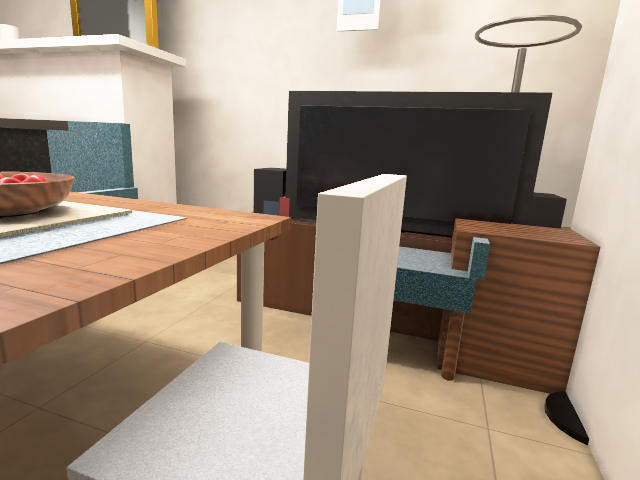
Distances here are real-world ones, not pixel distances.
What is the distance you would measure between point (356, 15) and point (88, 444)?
9.311 feet

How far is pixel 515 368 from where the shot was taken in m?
1.71

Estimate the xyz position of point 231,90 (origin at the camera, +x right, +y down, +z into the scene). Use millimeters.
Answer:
(-801, -1353, 3366)

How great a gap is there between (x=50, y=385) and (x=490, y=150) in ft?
7.47

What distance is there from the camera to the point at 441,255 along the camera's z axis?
1931 millimetres

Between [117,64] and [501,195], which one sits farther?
[117,64]

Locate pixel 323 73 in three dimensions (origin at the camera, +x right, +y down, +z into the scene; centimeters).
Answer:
(2.9, -137.7, 307.6)

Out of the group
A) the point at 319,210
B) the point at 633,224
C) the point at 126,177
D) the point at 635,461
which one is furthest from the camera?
the point at 126,177

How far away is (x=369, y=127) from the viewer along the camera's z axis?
6.684 feet

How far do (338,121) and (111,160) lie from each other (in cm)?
165.2

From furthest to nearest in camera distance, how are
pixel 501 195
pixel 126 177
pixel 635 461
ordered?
1. pixel 126 177
2. pixel 501 195
3. pixel 635 461

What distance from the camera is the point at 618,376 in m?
1.24

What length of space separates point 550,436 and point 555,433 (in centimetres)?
3.5

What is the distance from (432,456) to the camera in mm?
1303

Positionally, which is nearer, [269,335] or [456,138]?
[456,138]

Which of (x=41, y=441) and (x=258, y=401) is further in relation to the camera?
(x=41, y=441)

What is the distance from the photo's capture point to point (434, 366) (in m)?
1.86

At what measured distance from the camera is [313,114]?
2.12 meters

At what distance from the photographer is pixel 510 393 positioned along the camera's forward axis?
66.02 inches

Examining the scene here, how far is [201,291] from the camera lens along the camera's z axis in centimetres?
262.9

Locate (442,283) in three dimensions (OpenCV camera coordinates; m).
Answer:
(0.539, 0.192, 1.638)

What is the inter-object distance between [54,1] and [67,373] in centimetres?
400.4

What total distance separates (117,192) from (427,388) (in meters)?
2.27
